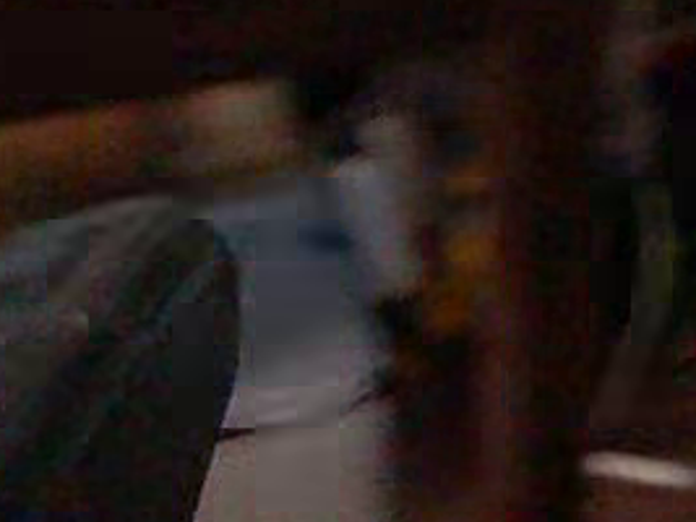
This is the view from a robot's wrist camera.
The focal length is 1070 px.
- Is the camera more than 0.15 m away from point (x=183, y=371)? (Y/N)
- N.
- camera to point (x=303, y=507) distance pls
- 0.969 m.
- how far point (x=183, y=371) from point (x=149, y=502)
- 0.011 m.
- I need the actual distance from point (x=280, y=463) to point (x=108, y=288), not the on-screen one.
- 0.857 m.
